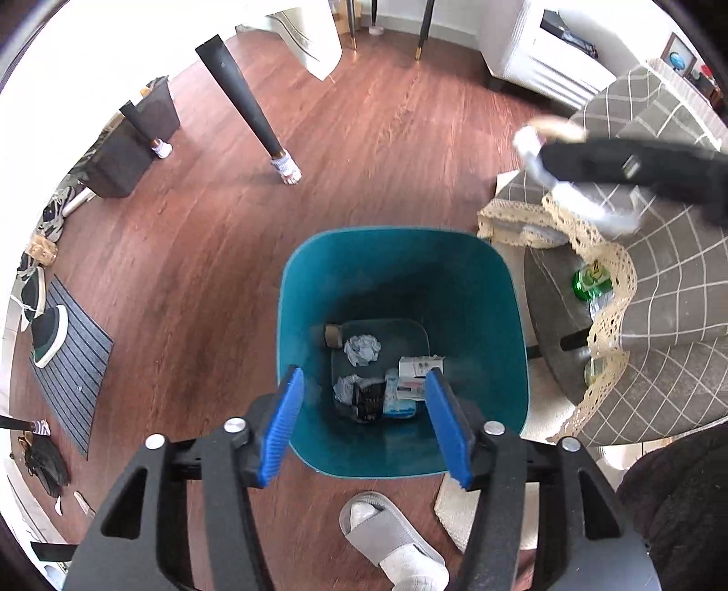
I'd like the distance from the camera to the surface at x=545, y=253. No need to be exact. 432 mm.
is there a dining table leg here Yep.
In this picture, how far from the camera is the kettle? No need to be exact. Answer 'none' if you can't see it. none
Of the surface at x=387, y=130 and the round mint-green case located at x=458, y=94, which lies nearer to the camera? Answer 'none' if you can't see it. none
The surface at x=501, y=517 or the small box located at x=418, y=366, farther from camera? Answer 'none' if you can't see it. The small box located at x=418, y=366.
Depth-wise, which is further back, the surface at x=394, y=411 or the surface at x=193, y=468? The surface at x=394, y=411.
